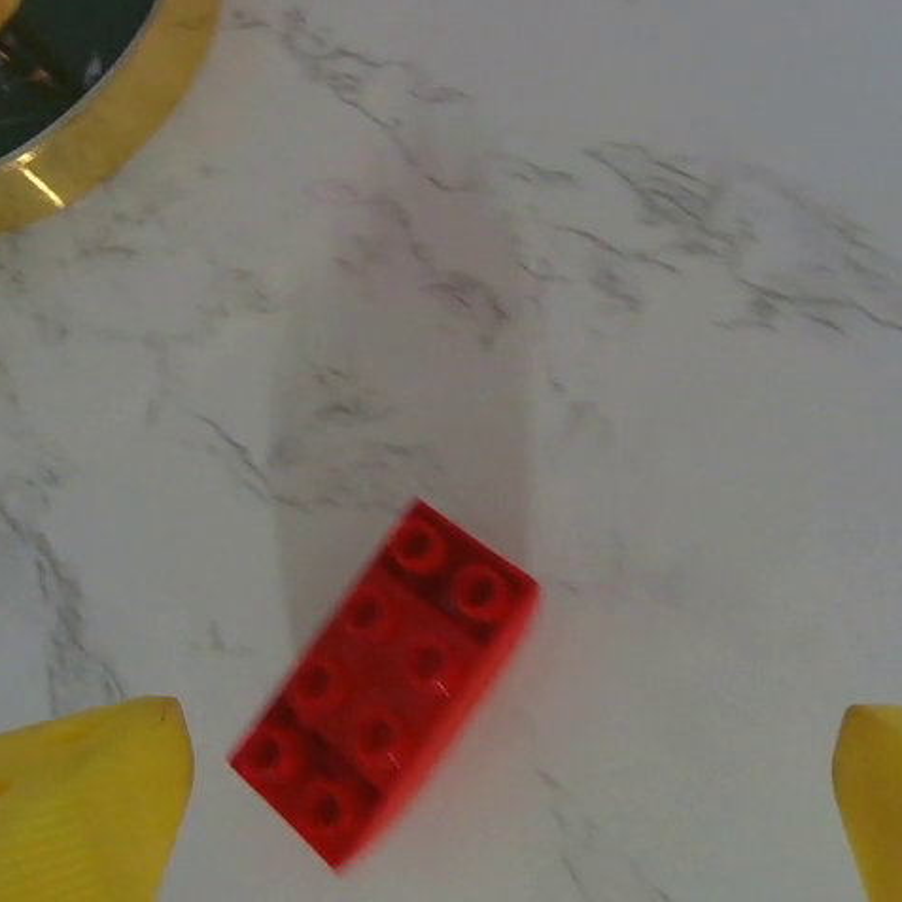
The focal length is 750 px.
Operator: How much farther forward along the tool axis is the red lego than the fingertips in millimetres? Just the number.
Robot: 40
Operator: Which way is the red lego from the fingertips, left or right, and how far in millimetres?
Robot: left: 24
